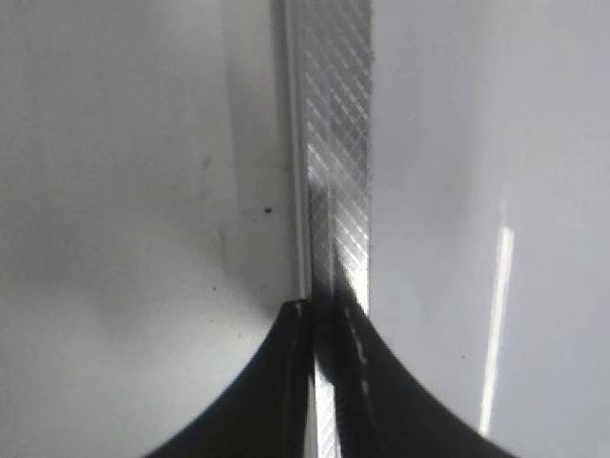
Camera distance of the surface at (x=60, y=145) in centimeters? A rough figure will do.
10
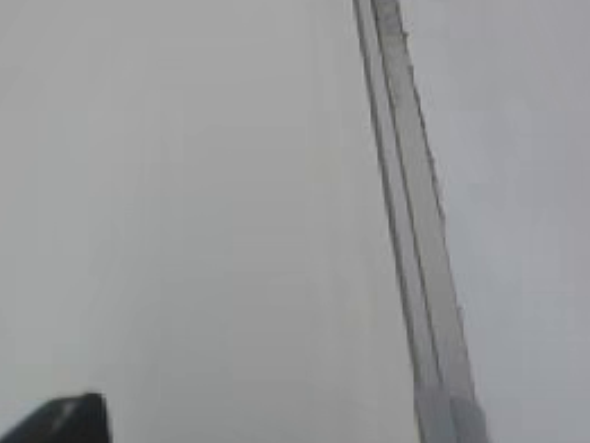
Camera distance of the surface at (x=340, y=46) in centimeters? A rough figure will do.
47
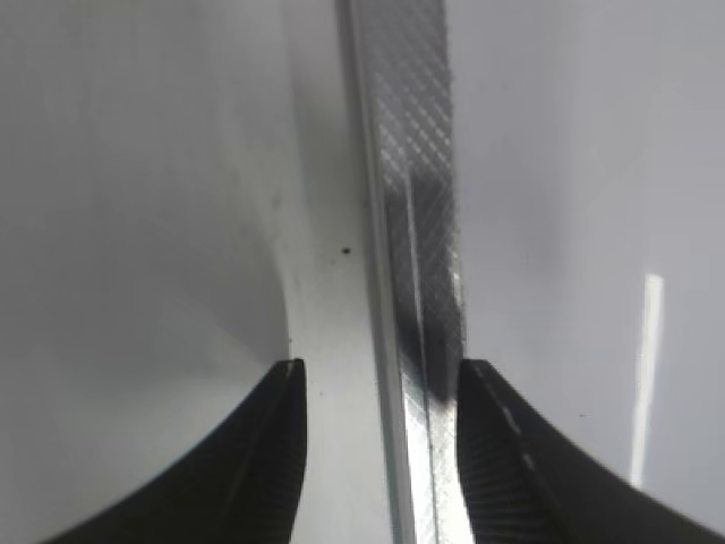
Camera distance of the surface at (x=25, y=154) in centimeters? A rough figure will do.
11
